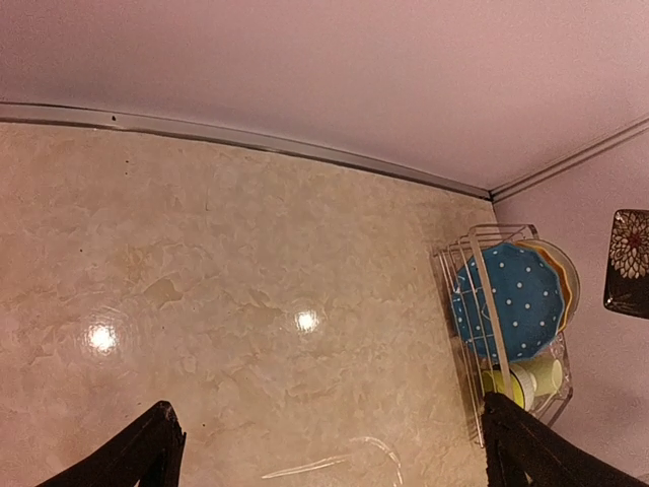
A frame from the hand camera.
How far is the surface at (466, 338) from where the picture was taken?
[A] 55.8 cm
[B] 95.9 cm
[C] 18.9 cm
[D] 32.5 cm
A
Depth estimate for the surface at (224, 385), please.
[A] 68.1 cm
[B] 132.5 cm
[C] 257.7 cm
[D] 35.0 cm
D
From where the camera is, is the surface at (343, 83) the more distant one compared to the surface at (533, 365)?
[A] No
[B] Yes
A
Is the surface at (572, 413) nearer the camera than the surface at (267, 285), or is it the reverse?
[A] the surface at (267, 285)
[B] the surface at (572, 413)
A
Camera-to-surface at (391, 56) range?
[A] 39.0 cm
[B] 21.9 cm
A
Give an estimate of the distance between the surface at (466, 338) and the surface at (533, 365).
[A] 7.2 cm
[B] 22.1 cm
[C] 15.2 cm
[D] 10.5 cm
C
